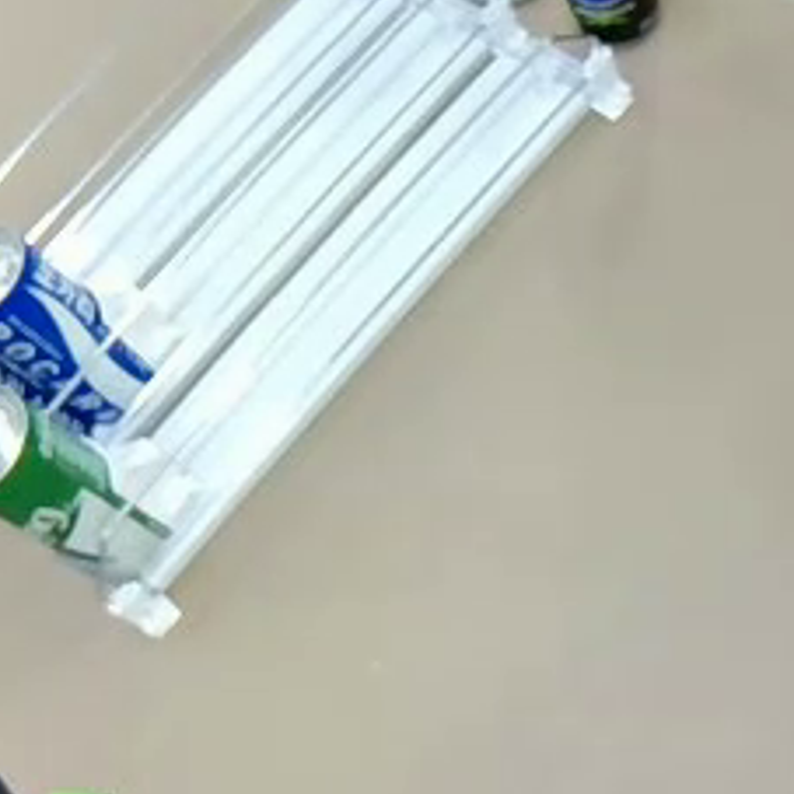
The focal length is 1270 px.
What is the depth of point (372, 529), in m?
0.615
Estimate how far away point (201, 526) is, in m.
0.634
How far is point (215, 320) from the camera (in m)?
0.682
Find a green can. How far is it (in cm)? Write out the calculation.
Position in the image: (22, 466)
Edge pixels: (2, 520), (59, 423)
Apparent span = √((59 - 2)² + (520 - 423)²) = 113 px
Real span ≈ 5.0 cm
Distance from the camera = focal length × real span / apparent span = 1270 × 5.0 / 113 = 56.2 cm
